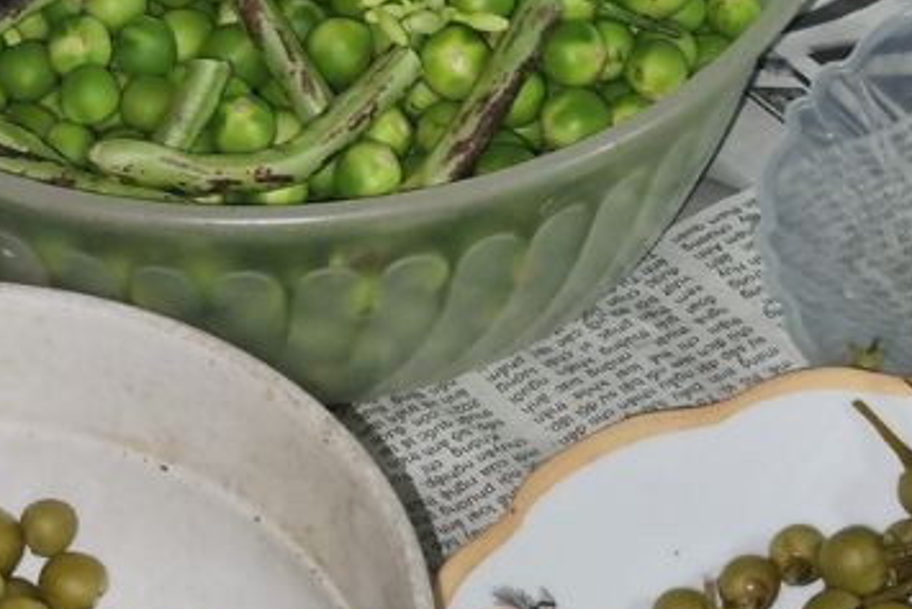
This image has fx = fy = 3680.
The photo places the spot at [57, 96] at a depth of 0.718 m.
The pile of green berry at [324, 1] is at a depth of 0.730 m.
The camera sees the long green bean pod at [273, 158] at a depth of 0.686 m.
